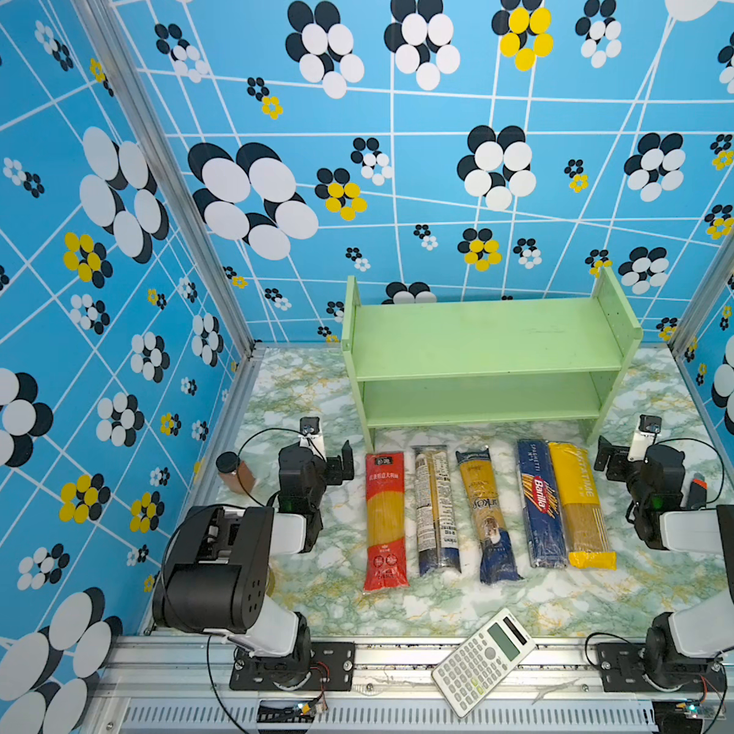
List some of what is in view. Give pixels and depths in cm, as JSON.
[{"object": "clear grey spaghetti bag", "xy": [437, 534], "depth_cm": 86.4}, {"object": "green wooden shelf", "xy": [411, 364], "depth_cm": 80.1}, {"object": "yellow blue spaghetti bag", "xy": [496, 561], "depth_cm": 82.6}]
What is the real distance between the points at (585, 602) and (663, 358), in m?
0.688
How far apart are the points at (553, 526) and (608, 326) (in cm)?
40.5
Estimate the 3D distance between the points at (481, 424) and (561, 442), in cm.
18.3
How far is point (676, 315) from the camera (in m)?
1.186
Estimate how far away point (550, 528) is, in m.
0.861
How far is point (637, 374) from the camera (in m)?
1.163
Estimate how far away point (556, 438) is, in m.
1.028
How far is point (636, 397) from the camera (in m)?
1.115
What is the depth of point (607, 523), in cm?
90.0
